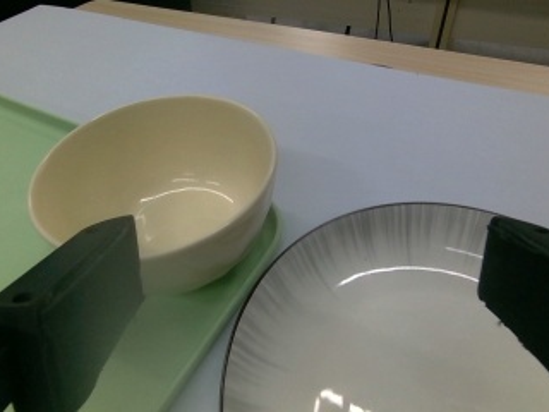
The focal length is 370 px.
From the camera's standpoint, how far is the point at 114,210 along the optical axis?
231 mm

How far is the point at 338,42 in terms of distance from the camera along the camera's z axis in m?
0.461

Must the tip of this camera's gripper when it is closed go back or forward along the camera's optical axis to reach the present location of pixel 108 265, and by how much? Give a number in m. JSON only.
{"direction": "back", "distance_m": 0.040}

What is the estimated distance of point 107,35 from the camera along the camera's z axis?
18.86 inches

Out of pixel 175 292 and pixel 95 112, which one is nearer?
pixel 175 292

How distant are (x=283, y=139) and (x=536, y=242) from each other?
0.231m

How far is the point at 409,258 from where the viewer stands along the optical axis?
196 millimetres

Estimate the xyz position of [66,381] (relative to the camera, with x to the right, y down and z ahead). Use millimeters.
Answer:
(-34, 29, 61)

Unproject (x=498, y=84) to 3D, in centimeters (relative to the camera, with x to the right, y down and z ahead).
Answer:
(22.3, -12.1, 36.8)

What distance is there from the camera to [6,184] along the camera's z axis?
0.277 m

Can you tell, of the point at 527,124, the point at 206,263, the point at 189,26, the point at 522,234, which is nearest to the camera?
the point at 522,234

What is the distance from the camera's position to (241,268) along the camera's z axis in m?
0.208

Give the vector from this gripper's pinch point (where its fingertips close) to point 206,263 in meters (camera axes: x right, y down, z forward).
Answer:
(-0.041, 0.020, 0.061)

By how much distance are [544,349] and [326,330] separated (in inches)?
4.32

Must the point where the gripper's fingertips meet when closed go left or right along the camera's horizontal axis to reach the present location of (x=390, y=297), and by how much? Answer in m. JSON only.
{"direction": "right", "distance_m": 0.049}

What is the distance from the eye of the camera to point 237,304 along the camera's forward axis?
7.50 inches

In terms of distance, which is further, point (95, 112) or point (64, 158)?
point (95, 112)

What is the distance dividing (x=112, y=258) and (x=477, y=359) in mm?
158

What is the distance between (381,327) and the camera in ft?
0.571

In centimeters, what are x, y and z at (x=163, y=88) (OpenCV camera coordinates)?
(-10.9, -11.6, 36.7)

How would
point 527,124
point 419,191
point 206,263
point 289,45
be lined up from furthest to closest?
point 289,45
point 527,124
point 419,191
point 206,263

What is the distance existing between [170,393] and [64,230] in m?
0.096

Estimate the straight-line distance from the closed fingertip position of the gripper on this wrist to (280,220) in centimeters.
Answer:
10.7

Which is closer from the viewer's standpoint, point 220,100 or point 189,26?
point 220,100

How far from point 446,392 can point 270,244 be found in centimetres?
11.1

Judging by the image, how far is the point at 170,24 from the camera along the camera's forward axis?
544mm

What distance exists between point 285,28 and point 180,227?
0.380 metres
